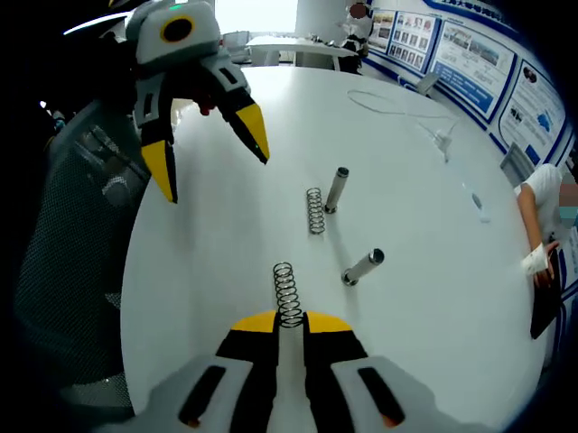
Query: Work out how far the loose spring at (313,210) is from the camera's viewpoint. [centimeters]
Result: 20.5
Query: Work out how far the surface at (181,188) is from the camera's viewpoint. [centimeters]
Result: 21.1
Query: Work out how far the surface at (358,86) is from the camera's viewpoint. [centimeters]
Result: 48.7
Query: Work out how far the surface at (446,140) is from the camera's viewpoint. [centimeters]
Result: 30.3
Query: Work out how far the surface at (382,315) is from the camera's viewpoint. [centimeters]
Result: 15.2
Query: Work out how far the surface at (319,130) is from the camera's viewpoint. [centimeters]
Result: 29.5
